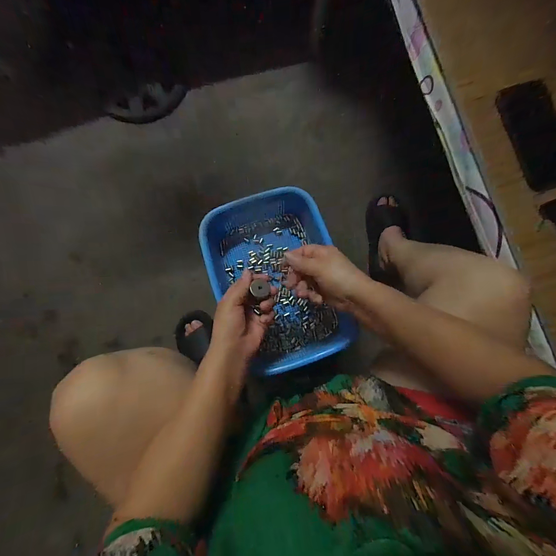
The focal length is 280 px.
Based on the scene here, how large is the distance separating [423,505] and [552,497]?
0.09 meters

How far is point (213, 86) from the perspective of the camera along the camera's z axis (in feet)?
2.92

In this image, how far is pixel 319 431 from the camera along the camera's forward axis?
1.230 ft

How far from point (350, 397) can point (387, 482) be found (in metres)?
0.19

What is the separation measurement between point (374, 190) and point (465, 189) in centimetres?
36.9

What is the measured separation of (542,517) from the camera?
0.634 ft

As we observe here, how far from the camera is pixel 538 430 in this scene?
0.810ft

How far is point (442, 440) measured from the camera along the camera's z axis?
35.9cm

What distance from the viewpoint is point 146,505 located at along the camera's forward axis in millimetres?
300

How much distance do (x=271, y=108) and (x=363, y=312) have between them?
84.1cm

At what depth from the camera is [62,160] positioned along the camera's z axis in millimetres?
762

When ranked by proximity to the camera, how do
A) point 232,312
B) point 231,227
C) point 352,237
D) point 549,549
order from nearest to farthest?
point 549,549
point 232,312
point 231,227
point 352,237

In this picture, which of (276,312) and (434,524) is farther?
(276,312)

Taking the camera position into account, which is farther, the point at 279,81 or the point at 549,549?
the point at 279,81

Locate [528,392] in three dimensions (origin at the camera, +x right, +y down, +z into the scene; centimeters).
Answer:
(25.3, 11.6, 28.3)

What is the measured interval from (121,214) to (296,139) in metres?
0.60

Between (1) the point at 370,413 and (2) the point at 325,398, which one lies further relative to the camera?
(2) the point at 325,398

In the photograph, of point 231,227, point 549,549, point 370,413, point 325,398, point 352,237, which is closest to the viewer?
point 549,549

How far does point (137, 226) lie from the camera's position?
84.8 cm

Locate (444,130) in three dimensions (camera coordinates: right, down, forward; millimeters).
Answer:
(280, -248, 469)

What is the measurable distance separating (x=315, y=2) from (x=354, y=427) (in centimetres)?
99.3

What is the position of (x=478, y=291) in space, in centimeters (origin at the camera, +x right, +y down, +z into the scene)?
(30.0, 2.0, 41.8)

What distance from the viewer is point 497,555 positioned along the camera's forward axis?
0.18 metres
